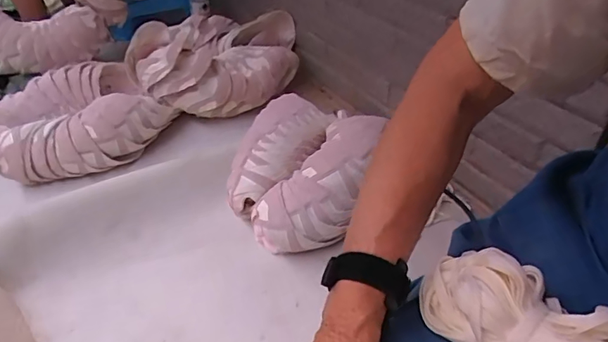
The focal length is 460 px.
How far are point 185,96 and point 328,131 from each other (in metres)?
0.418

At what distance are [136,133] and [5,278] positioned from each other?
1.312 feet

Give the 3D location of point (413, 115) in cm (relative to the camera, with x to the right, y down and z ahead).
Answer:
(8.3, -4.2, 34.7)

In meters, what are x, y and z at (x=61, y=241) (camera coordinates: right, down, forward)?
(-0.457, 0.133, 0.866)

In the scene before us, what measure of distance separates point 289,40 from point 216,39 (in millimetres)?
213

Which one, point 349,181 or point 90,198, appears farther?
point 90,198

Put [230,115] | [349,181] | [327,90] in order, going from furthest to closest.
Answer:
[327,90] → [230,115] → [349,181]

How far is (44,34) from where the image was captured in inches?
52.21

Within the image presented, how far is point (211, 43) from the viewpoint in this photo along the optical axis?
1.316 m

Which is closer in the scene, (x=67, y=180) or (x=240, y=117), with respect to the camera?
(x=67, y=180)

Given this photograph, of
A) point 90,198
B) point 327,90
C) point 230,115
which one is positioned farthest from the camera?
point 327,90

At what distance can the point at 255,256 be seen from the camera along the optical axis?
34.98 inches

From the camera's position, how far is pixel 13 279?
0.842 metres

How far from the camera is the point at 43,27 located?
132.7 centimetres

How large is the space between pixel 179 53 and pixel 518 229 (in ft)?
3.053

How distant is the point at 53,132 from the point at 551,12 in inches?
40.71

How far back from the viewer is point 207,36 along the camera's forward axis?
4.294 feet

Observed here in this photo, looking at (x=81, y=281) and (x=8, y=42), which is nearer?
(x=81, y=281)

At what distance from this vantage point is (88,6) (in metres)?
1.321

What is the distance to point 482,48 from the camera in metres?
0.310

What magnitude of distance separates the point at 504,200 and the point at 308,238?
0.441 meters

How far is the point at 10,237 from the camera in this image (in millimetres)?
849

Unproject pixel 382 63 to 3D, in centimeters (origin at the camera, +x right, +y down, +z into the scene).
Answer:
(17.9, -24.5, 104.9)
